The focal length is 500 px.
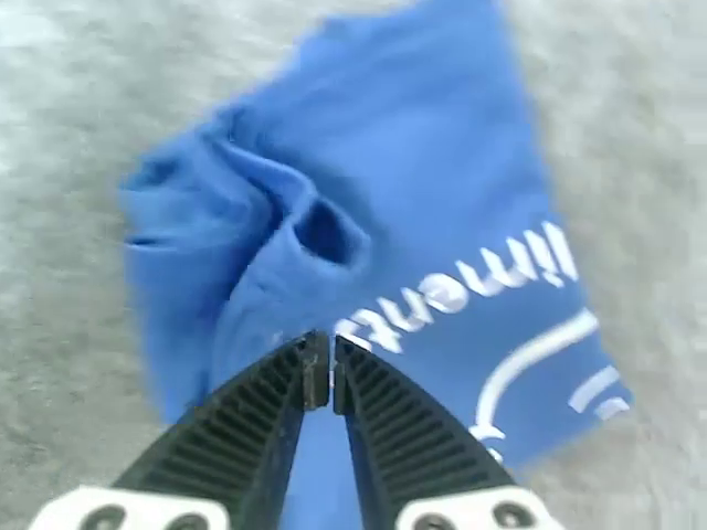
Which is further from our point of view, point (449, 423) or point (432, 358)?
point (432, 358)

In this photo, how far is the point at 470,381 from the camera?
17.4 cm

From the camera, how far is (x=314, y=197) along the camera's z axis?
5.93 inches

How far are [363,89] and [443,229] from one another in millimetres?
50

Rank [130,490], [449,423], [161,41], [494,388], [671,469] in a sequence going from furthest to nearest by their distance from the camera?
[671,469] → [494,388] → [161,41] → [449,423] → [130,490]

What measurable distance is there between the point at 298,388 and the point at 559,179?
0.117 metres

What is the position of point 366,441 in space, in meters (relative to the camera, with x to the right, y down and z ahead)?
(0.000, 0.033, 0.095)

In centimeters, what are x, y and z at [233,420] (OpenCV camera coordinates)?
(-2.5, 3.0, 9.7)

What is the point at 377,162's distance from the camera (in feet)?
0.509

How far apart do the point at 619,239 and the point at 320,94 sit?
0.117 meters

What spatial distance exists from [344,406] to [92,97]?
0.412ft

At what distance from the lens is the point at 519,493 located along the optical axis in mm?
78

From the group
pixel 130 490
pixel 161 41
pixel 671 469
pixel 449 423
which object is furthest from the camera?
pixel 671 469

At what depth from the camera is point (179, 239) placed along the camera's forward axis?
156 mm

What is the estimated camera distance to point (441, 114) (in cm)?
15.5

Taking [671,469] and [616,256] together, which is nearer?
[616,256]

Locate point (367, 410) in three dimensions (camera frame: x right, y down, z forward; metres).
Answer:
(0.001, 0.030, 0.104)

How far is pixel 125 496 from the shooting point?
0.074m

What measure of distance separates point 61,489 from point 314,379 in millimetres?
155

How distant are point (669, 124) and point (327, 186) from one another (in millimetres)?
118

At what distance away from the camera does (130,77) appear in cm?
15.7

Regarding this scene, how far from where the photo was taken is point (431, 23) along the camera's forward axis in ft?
0.510

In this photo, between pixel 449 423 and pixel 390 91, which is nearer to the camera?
pixel 449 423
